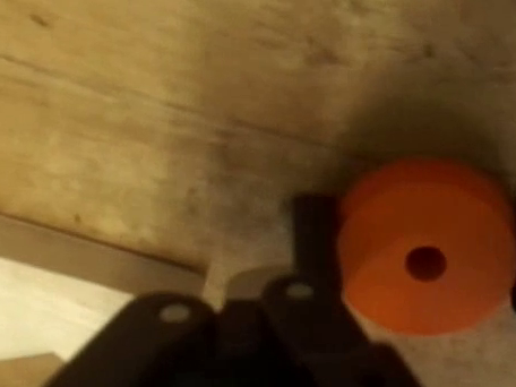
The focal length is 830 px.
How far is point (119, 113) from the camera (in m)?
0.163
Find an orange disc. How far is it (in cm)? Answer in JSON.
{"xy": [426, 231], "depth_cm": 14.9}
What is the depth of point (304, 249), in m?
0.143
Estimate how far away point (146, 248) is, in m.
0.177
